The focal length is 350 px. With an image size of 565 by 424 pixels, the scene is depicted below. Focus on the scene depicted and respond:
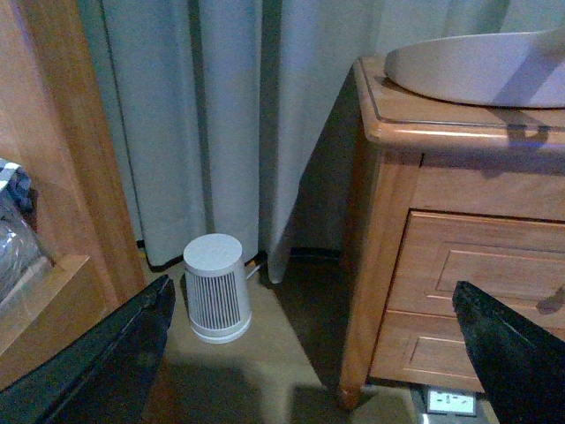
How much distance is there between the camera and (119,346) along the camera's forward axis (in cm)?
7.3

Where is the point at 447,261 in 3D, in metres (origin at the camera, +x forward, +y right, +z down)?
(0.397, 0.187, 0.051)

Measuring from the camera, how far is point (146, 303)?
8.4 cm

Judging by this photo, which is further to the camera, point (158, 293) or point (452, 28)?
point (452, 28)

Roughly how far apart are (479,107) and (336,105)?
14.91 inches

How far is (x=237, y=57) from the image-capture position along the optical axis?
0.602 m

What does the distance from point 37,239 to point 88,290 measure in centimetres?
6.1

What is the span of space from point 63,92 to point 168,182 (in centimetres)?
49.6

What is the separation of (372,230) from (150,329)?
337 millimetres

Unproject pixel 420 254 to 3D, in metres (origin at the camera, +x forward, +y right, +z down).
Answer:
(0.397, 0.156, 0.043)

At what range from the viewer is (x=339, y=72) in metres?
0.666

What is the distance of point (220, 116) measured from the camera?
657 mm

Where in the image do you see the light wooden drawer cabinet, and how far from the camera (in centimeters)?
(460, 265), 39.7 centimeters

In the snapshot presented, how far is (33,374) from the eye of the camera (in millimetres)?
65

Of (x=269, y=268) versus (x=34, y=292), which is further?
(x=269, y=268)

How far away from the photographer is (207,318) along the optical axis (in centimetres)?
73.0

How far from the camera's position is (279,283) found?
890 mm

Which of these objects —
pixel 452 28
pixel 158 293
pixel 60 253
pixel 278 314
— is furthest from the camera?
pixel 278 314

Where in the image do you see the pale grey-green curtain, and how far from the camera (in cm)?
(221, 116), 65.7 cm
